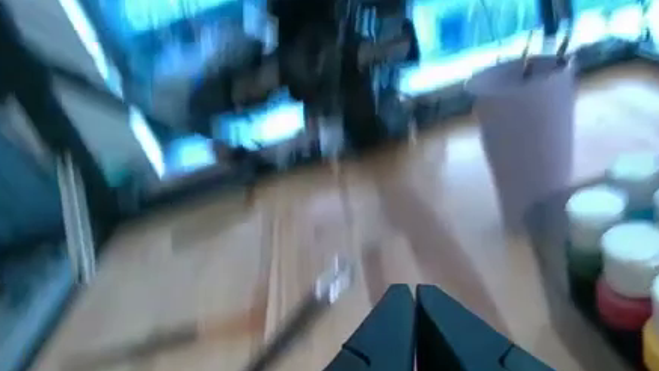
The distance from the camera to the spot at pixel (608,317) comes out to 209 mm.
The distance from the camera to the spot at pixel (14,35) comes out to 575 mm.
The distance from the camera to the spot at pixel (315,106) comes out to 458 mm.
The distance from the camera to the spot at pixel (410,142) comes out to 630 mm.
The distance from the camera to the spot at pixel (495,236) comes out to 399 mm.
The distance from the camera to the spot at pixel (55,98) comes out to 606 mm.
